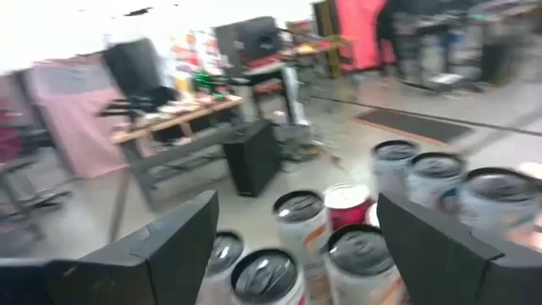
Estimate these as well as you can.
If you number the objects in this photo along a horizontal line so that the red can at column 349, row 202 gets a smaller number than the white can at column 435, row 168, do you start counting from the left or right?
(A) right (B) left
(B)
If the photo were cut vertically halfway between the red can at column 349, row 202 and the white can at column 435, row 168, would the white can at column 435, row 168 be on the right or left piece?
(A) left (B) right
(B)
